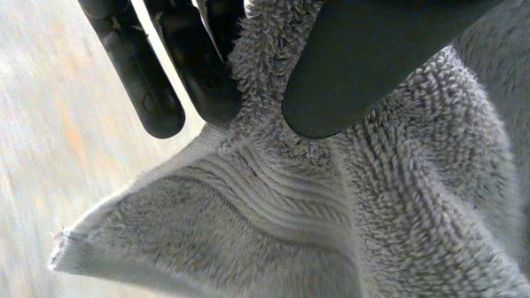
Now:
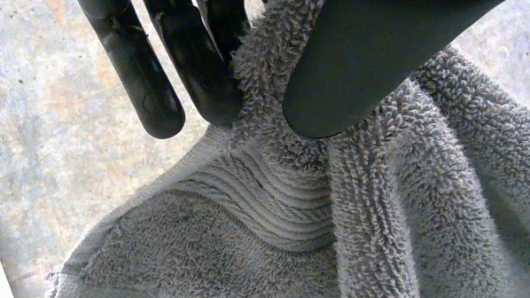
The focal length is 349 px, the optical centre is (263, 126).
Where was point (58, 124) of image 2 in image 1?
[79, 284]
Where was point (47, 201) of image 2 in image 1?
out of view
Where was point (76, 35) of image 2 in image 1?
[98, 175]
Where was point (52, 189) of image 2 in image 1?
out of view
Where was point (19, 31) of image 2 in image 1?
[37, 180]
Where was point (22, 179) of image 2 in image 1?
out of view
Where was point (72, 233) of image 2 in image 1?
out of view
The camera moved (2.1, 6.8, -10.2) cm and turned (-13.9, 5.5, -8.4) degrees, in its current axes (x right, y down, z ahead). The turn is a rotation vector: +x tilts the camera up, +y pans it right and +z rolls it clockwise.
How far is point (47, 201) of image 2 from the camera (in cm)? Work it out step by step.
Same point in image 1: out of view, so can't triangulate
Estimated depth ≈ 62.6 cm
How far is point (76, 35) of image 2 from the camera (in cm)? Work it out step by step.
Same point in image 1: (98, 175)
Lens distortion: small
With the camera's turn undone = (98, 175) rotated by (13.9, -5.5, 8.4) degrees = (55, 62)
Shift in y = 62 − 35 = 27 px
Pixels from centre = 62 − 126 = -64 px
Depth = (focal length × move down − pixels from centre × move ahead) ÷ shift = (349 × 6.8 − (-64) × (-10.2)) ÷ 27 = (2373.2 − 652.8) ÷ 27 = 1720.4 ÷ 27 = 63.7 cm
